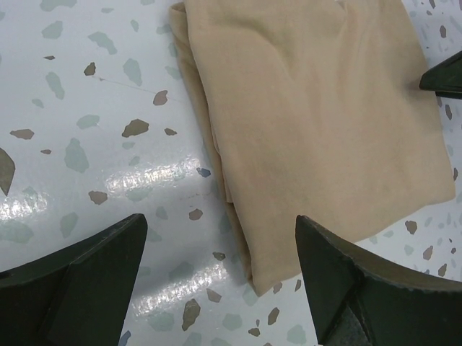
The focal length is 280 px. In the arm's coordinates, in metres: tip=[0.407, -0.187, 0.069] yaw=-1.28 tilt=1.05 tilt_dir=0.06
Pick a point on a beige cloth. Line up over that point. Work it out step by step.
Beige cloth: at (321, 126)
Spot straight below the gripper: (191, 221)
Error right in the image ≈ 0.099 m
Error up in the image ≈ 0.077 m
Image right, in the arm's axes = (cos(yaw), sin(yaw)) = (cos(-1.28), sin(-1.28)) = (0.287, -0.958)
Image up, in the arm's axes = (-sin(yaw), cos(yaw)) = (0.958, 0.287)
Move = error right × image right + error up × image up = 0.099 × (0.287, -0.958) + 0.077 × (0.958, 0.287) = (0.102, -0.073) m
New position = tip + move = (0.407, -0.187) + (0.102, -0.073) = (0.509, -0.260) m
Distance to move = √(0.102² + (-0.073)²) = 0.125 m
Lined up before moving (within 0.02 m)? 0.125 ≥ 0.02, so no
